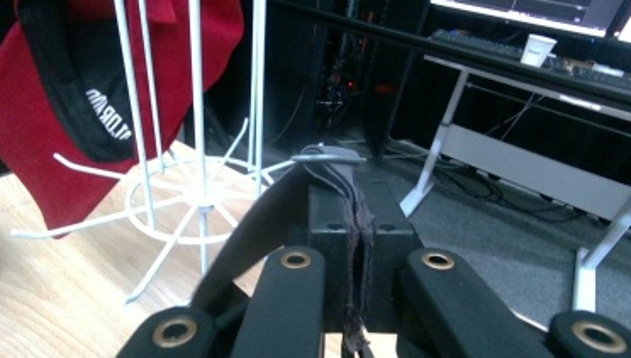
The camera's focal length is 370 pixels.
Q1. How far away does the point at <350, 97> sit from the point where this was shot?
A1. Looks like 2.06 m.

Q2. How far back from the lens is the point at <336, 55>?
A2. The point at <336, 55> sits about 1.98 m away.

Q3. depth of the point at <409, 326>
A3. 0.08 m or so.

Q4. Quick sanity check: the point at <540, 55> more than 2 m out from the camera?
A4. no

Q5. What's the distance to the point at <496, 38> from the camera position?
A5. The depth is 1.41 m.

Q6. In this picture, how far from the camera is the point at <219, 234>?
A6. 0.52 m from the camera.

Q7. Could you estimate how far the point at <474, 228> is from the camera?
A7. The camera is 1.70 m from the point at <474, 228>.

